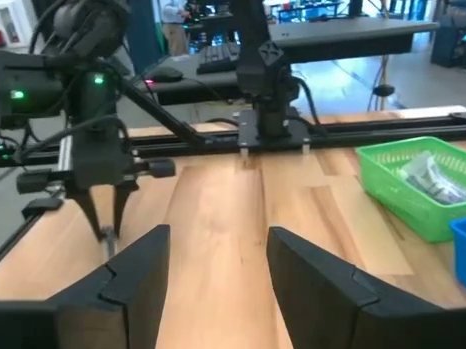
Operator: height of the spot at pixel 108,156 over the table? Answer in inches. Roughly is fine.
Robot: 5 inches
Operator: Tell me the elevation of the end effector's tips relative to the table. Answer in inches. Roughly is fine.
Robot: 7 inches
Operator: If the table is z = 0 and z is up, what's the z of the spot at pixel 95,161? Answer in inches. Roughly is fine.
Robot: 5 inches
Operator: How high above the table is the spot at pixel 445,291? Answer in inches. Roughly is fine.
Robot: 0 inches
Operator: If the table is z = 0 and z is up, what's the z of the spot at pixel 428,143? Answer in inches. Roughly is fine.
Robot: 2 inches
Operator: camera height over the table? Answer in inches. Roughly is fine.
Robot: 10 inches
